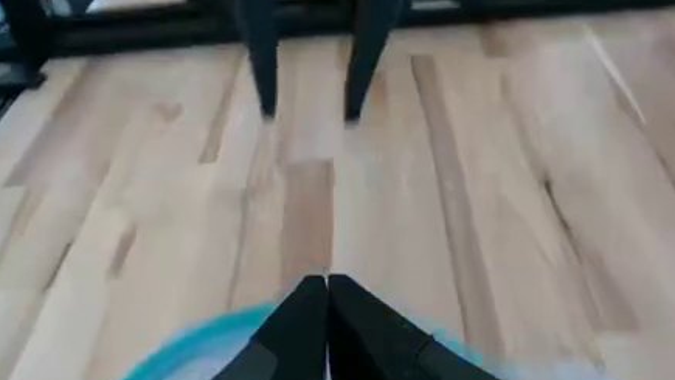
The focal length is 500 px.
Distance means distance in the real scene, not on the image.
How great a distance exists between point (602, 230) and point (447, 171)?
10.1cm

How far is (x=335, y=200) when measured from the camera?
0.350 meters

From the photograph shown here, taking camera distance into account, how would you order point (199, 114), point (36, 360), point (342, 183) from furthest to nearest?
point (199, 114) > point (342, 183) > point (36, 360)

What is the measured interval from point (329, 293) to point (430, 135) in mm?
314

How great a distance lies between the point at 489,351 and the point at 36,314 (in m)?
0.265

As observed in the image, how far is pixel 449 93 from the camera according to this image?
1.419ft

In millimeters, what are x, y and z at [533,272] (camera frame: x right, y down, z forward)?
(110, 47, 298)

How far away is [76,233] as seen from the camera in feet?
1.121

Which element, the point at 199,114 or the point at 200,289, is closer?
the point at 200,289

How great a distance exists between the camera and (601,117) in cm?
39.7

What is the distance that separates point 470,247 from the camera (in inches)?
12.35

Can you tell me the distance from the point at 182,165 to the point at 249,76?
132 millimetres

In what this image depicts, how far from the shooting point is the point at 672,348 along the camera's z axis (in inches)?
10.26

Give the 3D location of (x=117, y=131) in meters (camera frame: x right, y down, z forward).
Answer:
(-0.195, -0.052, 0.431)

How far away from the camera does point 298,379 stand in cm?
6.1

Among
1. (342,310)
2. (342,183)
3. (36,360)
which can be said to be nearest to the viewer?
(342,310)

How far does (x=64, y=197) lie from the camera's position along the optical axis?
369 millimetres

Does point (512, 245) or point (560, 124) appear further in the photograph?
point (560, 124)

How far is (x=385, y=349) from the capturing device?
0.072 m

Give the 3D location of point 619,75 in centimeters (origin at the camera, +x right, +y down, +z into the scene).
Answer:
(22.5, -9.1, 43.4)

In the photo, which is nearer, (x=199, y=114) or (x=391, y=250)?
(x=391, y=250)

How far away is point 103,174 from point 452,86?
0.297 meters

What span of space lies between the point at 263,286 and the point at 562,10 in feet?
1.331
